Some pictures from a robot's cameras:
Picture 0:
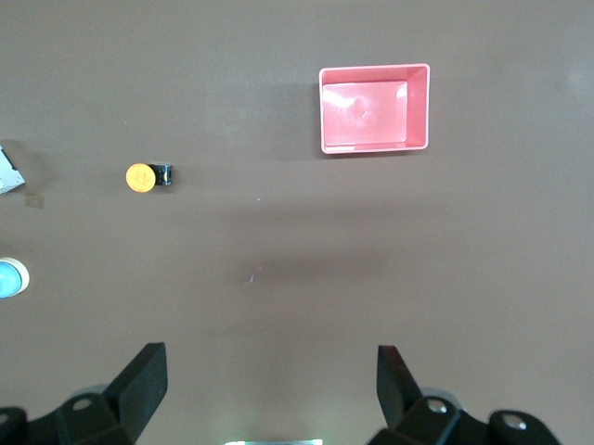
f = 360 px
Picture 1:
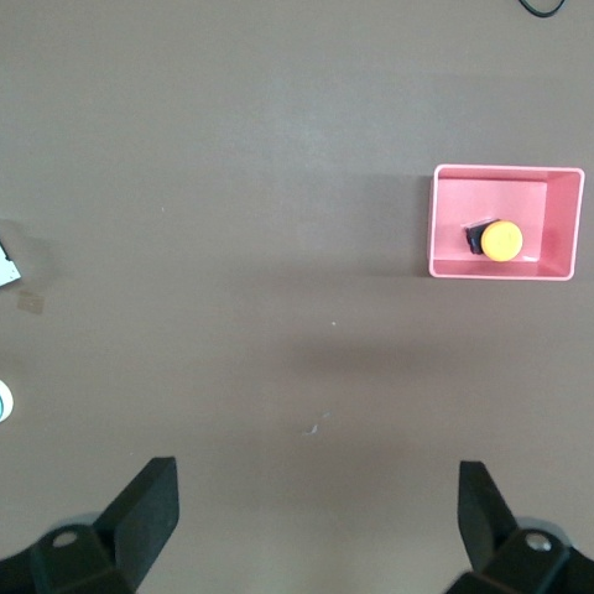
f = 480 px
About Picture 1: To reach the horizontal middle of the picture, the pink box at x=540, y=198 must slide left.
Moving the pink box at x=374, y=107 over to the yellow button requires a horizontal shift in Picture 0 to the left.
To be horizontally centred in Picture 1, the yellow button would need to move left.
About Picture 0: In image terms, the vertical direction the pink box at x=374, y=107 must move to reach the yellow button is down.
